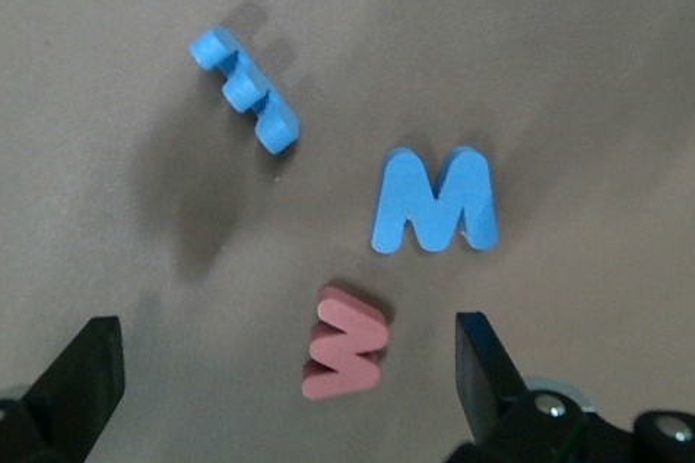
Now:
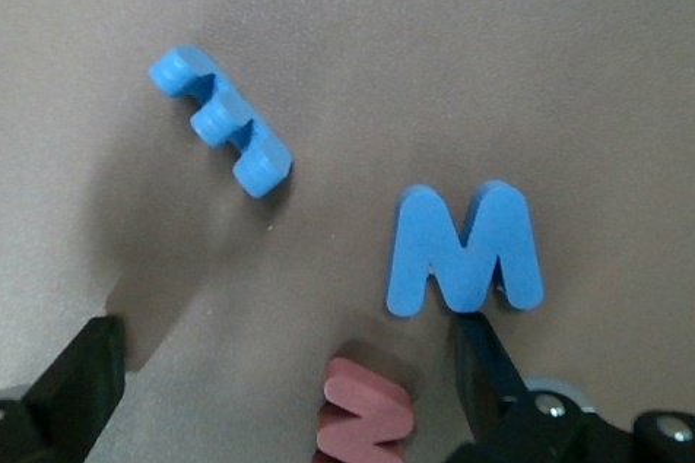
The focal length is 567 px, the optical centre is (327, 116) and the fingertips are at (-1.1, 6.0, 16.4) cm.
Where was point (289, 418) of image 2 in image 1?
[287, 334]
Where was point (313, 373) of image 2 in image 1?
[308, 296]
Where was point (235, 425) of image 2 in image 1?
[242, 339]
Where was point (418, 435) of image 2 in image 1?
[391, 349]
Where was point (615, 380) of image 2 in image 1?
[551, 308]
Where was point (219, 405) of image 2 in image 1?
[229, 324]
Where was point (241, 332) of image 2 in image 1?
[250, 264]
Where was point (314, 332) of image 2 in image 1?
[311, 263]
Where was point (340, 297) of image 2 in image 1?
[334, 236]
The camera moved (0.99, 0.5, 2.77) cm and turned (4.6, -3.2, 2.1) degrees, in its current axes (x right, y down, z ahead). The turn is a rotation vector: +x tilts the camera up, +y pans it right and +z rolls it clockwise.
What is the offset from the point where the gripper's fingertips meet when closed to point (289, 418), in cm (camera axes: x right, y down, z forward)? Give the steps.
In image 1: (287, 334)
Lens distortion: small
Without the rotation = (287, 334) rotated by (-4.6, 3.2, -2.1) degrees = (327, 388)
Parallax in x = 327 − 289 = 38 px
Pixels from centre = 327 − 327 = 0 px
Depth = (focal length × move right − pixels from centre × move ahead) / parallax = (567 × 0.99 − 0 × 2.77) / 38 = (561.33 − 0) / 38 = 561.33 / 38 = 14.8 cm
Right of the camera = (x − centre x) × depth / focal length = (289 − 327) × 14.8 / 567 = -1.0 cm
Down from the camera = (y − centre y) × depth / focal length = (418 − 116) × 14.8 / 567 = 7.9 cm
From the fingertips = (right, down, depth) − fingertips = (-1.0, 7.9, 14.8) − (-1.1, 6.0, 16.4) = (0.1, 1.9, -1.6) cm
Between the fingers? maybe
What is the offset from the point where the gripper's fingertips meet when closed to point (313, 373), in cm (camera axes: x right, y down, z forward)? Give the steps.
In image 1: (308, 296)
Lens distortion: small
Without the rotation = (308, 296) rotated by (-4.6, 3.2, -2.1) degrees = (347, 348)
Parallax in x = 347 − 313 = 34 px
Pixels from centre = 347 − 327 = 20 px
Depth = (focal length × move right − pixels from centre × move ahead) / parallax = (567 × 0.99 − 20 × 2.77) / 34 = (561.33 − 55.4) / 34 = 505.93 / 34 = 14.9 cm
Right of the camera = (x − centre x) × depth / focal length = (313 − 327) × 14.9 / 567 = -0.4 cm
Down from the camera = (y − centre y) × depth / focal length = (373 − 116) × 14.9 / 567 = 6.8 cm
From the fingertips = (right, down, depth) − fingertips = (-0.4, 6.8, 14.9) − (-1.1, 6.0, 16.4) = (0.7, 0.8, -1.5) cm
Between the fingers? yes
